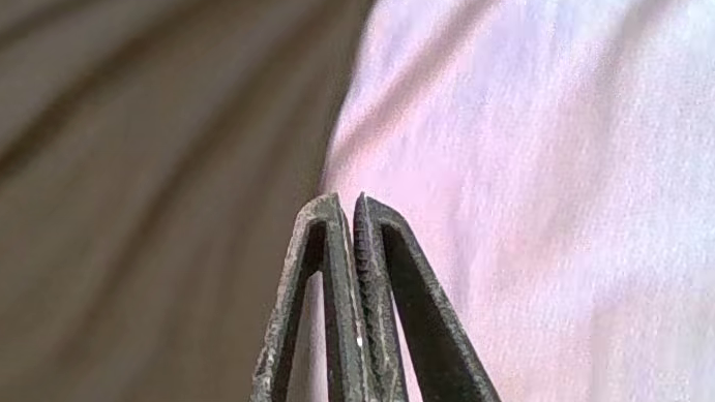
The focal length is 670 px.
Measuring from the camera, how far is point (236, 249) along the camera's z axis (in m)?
0.341

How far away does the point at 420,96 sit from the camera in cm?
32.0

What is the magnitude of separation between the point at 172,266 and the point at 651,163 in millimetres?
236

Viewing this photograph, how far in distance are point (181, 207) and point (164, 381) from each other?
0.096 meters

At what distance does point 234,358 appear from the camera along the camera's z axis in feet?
1.130

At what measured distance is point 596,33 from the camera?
29.9 centimetres

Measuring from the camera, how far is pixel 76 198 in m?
0.359

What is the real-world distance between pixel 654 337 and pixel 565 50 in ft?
0.427

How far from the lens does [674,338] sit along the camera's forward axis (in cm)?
29.6

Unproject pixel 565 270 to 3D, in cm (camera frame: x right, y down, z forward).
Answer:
(9.1, 3.1, 30.6)

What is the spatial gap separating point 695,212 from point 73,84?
0.306 meters

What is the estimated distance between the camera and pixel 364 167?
32.8 centimetres

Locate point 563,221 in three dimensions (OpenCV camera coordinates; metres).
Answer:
(0.090, 0.009, 0.306)

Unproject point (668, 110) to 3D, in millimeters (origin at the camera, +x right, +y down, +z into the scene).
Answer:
(129, -38, 293)

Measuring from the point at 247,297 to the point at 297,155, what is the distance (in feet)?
0.253

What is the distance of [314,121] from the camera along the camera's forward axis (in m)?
0.333

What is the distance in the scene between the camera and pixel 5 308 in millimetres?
373
